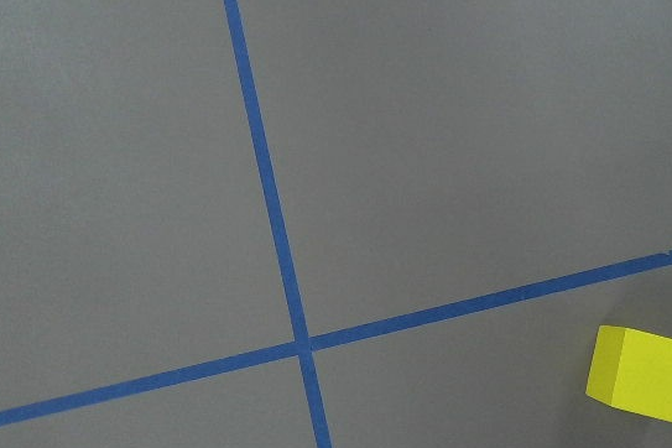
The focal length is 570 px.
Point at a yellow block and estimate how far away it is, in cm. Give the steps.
Location: (644, 373)
Endpoints: (635, 413), (654, 334)
Apparent size = √((654 − 635)² + (413 − 334)²) = 81 px
Actual size ≈ 4.9 cm
Distance from the camera = focal length × actual size / apparent size = 570 × 4.9 / 81 = 34.5 cm
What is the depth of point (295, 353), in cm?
40.9
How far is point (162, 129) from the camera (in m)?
0.432
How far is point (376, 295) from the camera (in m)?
0.413
